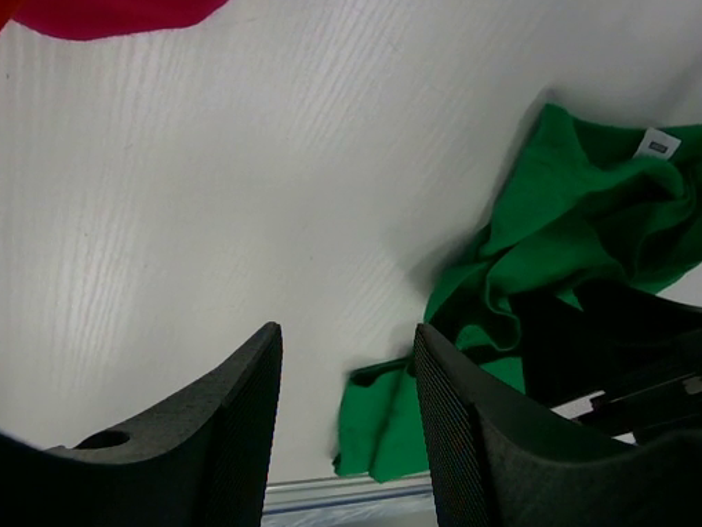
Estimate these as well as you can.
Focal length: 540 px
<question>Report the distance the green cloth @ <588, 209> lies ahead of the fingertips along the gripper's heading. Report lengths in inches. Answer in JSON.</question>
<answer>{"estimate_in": 5.1}</answer>
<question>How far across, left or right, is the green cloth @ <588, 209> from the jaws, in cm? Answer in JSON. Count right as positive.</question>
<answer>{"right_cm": 12.9}</answer>
